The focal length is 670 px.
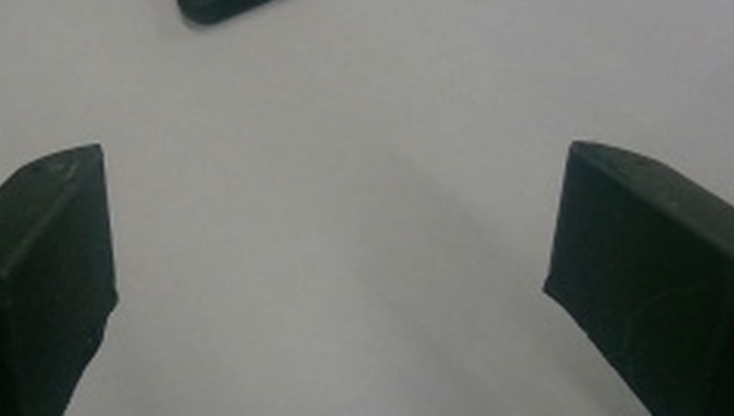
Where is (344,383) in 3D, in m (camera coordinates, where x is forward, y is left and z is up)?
(0.170, 0.006, -0.045)

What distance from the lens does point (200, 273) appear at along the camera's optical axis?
192 millimetres

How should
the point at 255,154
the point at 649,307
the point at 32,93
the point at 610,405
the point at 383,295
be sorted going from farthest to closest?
the point at 32,93, the point at 255,154, the point at 383,295, the point at 610,405, the point at 649,307

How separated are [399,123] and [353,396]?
8.2 cm

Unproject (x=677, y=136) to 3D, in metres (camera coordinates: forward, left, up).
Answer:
(0.186, -0.081, 0.019)

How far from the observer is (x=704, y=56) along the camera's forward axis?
196 millimetres

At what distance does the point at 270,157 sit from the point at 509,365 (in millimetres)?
93

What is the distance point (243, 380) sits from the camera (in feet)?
0.572

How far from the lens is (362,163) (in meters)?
0.200

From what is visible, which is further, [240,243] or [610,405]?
[240,243]

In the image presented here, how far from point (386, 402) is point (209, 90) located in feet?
0.400

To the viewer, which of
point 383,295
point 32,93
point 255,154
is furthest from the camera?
point 32,93

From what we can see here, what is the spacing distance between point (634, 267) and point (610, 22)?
5.43 inches

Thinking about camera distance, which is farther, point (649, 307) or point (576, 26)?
point (576, 26)

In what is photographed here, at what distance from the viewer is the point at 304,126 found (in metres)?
0.210

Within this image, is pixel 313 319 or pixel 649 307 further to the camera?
pixel 313 319

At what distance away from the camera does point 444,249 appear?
182 mm

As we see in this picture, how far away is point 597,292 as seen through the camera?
0.327ft

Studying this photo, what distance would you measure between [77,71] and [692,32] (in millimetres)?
207

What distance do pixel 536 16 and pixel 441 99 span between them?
41mm

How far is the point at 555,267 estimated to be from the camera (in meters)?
0.113

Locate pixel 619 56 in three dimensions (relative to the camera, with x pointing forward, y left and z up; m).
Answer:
(0.201, -0.072, 0.044)

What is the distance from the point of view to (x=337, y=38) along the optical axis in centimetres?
22.5
